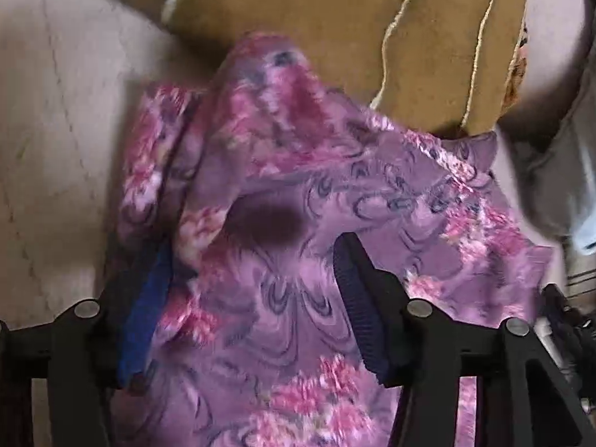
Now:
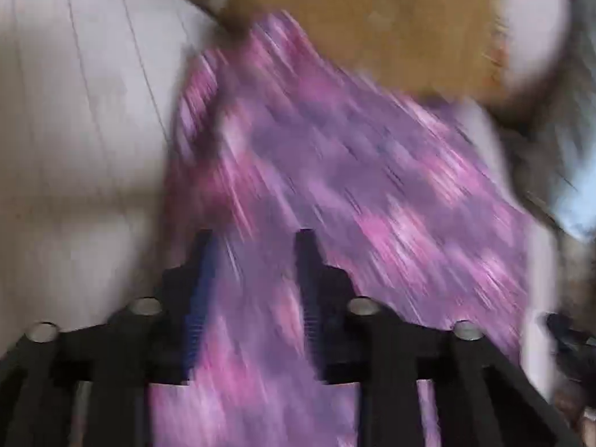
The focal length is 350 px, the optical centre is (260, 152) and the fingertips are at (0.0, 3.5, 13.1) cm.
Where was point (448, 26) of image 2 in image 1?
[468, 32]
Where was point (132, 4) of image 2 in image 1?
[56, 18]
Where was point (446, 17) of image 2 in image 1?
[467, 20]
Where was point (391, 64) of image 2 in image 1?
[400, 82]
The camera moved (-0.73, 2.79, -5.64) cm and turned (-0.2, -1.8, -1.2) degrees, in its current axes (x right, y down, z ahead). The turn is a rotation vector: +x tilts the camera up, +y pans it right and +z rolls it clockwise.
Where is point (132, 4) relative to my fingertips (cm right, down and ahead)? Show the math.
Match in image 1: (56, 18)
Lens distortion: too large to triangulate
Estimated depth ~ 19.2 cm
Right of the camera ~ -7.9 cm
Down from the camera ~ -9.1 cm
From the fingertips = (right, down, depth) - fingertips = (-7.9, -9.1, 19.2) - (0.0, 3.5, 13.1) = (-7.9, -12.6, 6.1) cm
Is that point where the fingertips would close? no
